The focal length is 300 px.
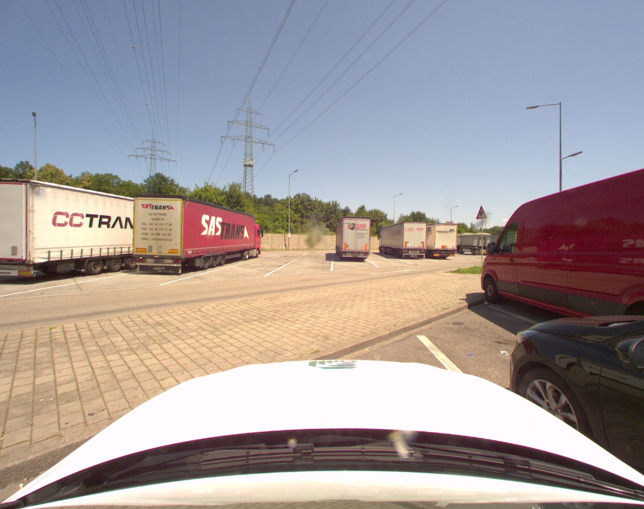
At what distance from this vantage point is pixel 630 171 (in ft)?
13.1

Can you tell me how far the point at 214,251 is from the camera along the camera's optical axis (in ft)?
63.4

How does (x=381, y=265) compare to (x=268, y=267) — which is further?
(x=381, y=265)

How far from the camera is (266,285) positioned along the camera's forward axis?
11.7m

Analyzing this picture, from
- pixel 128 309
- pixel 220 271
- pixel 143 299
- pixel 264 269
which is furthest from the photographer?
pixel 264 269

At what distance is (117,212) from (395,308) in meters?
16.0

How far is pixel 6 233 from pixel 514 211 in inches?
680

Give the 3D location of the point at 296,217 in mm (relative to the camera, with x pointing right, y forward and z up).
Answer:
(-4652, 53528, 6618)

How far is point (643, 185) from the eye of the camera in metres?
3.77

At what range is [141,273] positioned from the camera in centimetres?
1586

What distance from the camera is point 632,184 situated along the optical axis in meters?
3.93

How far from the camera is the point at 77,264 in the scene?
559 inches

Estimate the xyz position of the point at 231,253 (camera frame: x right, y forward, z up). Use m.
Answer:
(-7.23, 24.04, 0.09)

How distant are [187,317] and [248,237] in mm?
20962

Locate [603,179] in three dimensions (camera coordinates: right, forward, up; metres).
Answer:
(4.28, 4.43, 1.13)

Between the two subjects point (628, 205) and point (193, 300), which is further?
point (193, 300)

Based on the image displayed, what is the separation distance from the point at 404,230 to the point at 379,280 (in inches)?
783

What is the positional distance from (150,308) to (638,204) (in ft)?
30.5

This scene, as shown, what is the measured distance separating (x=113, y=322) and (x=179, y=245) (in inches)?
392

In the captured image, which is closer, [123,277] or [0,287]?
[0,287]

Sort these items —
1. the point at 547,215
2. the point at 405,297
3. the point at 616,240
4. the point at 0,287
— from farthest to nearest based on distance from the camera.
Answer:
the point at 0,287 → the point at 405,297 → the point at 547,215 → the point at 616,240

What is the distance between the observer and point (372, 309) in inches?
262

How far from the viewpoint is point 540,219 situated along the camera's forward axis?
19.3ft
